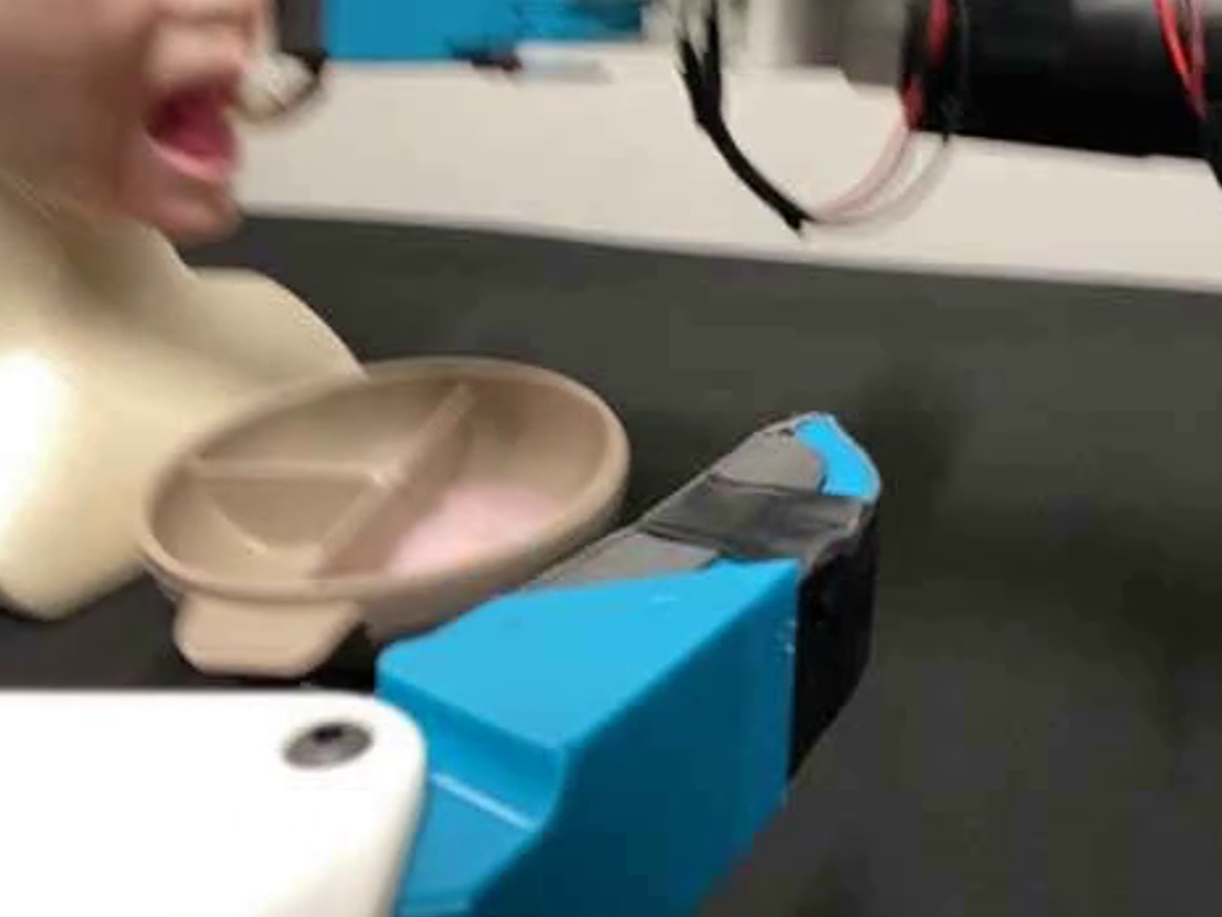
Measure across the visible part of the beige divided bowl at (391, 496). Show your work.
Real size ≈ 19.3 cm
Opposite edges: (162, 582), (614, 415)
Apparent size = sqrt((614 - 162)^2 + (582 - 415)^2) = 482 px
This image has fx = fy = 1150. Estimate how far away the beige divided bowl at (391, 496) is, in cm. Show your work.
Distance = focal length * real size / apparent size = 1150 * 19.3 / 482 = 46.0 cm
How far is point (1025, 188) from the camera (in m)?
0.82
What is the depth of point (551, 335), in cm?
75.0
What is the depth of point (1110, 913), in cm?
32.9
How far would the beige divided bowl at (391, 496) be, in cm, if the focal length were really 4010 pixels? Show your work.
Distance = focal length * real size / apparent size = 4010 * 19.3 / 482 = 160.6 cm
